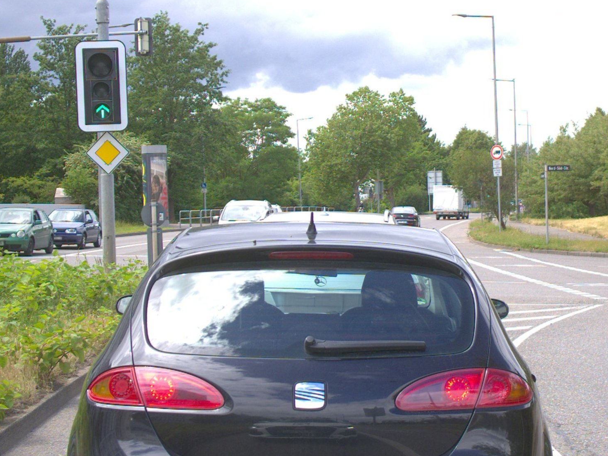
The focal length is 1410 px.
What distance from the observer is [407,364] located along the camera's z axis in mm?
4629

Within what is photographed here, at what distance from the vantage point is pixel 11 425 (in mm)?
8876

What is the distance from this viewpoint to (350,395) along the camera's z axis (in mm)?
4555

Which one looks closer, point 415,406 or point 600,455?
point 415,406

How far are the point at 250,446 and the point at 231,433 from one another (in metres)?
0.08

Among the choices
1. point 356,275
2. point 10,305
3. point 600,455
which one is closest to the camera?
point 356,275

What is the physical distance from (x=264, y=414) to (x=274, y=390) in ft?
0.31

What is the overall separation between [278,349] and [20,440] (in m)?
4.02

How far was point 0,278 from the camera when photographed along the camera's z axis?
51.6ft

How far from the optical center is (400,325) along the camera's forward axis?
5.85 meters

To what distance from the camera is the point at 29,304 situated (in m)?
14.0

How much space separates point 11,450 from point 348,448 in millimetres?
4454

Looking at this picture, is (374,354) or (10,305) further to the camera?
(10,305)

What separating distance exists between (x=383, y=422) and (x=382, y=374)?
0.16m

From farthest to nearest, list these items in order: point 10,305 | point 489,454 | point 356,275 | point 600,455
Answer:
point 10,305
point 600,455
point 356,275
point 489,454

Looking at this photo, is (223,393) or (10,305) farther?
(10,305)

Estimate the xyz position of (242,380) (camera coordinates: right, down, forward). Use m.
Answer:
(-0.20, 0.50, 4.67)

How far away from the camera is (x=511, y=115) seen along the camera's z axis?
66.1 metres

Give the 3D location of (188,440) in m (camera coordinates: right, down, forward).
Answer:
(-0.38, 0.69, 4.65)

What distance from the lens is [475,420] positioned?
466cm

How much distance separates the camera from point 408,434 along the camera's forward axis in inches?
184

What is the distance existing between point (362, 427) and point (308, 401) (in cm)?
20

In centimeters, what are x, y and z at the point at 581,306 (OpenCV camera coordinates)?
(421, 119, 2141)
